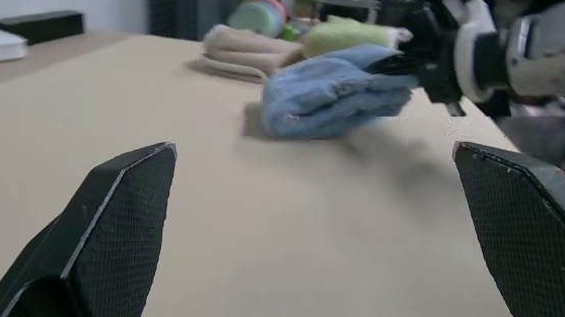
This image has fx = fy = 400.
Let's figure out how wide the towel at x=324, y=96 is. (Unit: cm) 12.6
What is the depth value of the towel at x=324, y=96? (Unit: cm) 36.5
